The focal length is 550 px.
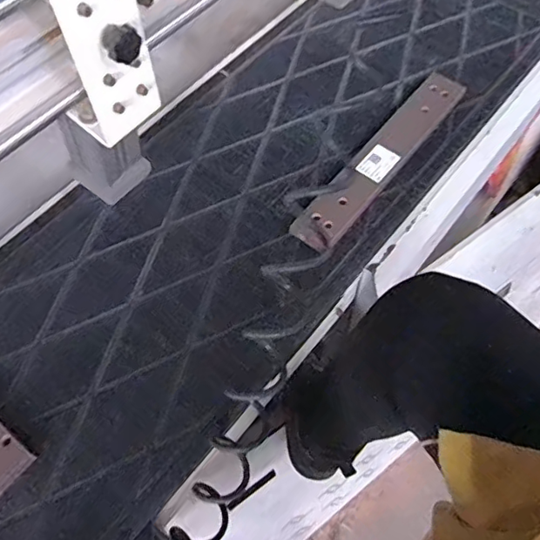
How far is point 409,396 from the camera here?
507mm

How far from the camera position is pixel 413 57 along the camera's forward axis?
2.938ft

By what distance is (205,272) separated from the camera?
27.85 inches

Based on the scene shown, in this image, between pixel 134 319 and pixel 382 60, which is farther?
pixel 382 60

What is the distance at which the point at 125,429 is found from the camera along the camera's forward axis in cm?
61.3

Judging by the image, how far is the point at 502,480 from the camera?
470 millimetres

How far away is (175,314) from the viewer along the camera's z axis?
0.679 meters

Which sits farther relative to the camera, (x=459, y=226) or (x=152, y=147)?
(x=459, y=226)

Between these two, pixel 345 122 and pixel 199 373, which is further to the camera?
pixel 345 122

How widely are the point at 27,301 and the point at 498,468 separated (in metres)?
0.566

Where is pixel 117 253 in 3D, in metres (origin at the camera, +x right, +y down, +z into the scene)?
(-0.201, -0.021, 0.716)

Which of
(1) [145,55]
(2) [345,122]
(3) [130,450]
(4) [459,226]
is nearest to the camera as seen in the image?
(1) [145,55]

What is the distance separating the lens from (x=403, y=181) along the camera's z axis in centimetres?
77.4

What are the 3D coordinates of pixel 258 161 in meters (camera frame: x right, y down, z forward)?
(-0.017, -0.159, 0.802)

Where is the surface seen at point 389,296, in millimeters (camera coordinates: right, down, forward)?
(117, 26, 534)

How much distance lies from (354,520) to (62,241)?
0.927 meters

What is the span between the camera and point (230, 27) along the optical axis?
1.265 meters

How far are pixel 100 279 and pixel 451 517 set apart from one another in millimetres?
489

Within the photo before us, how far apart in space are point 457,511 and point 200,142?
22.67 inches

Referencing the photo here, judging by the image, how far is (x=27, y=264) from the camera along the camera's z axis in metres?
0.719

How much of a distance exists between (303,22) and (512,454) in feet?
2.523

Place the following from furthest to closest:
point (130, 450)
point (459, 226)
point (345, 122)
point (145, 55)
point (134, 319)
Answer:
point (459, 226)
point (345, 122)
point (134, 319)
point (130, 450)
point (145, 55)

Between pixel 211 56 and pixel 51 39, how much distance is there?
0.845m
